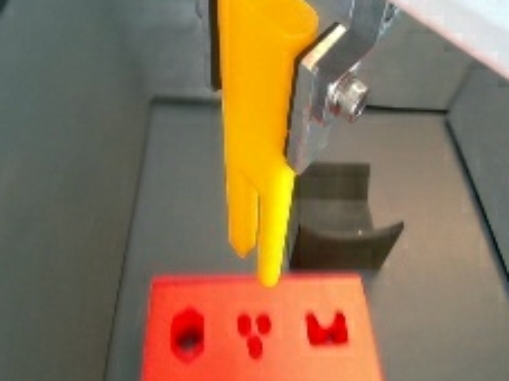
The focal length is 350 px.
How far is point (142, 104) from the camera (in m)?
0.543
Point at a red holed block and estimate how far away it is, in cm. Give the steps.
Location: (294, 364)
Edges: (144, 369), (377, 369)
Span in the image = 377 − 144 = 233 px
True span ≈ 22.5 cm
Distance from the camera = focal length × true span / span in the image = 350 × 22.5 / 233 = 33.8 cm
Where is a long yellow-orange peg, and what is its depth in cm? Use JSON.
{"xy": [263, 25], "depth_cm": 11.4}
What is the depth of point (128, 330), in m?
0.396
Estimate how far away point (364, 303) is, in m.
0.373
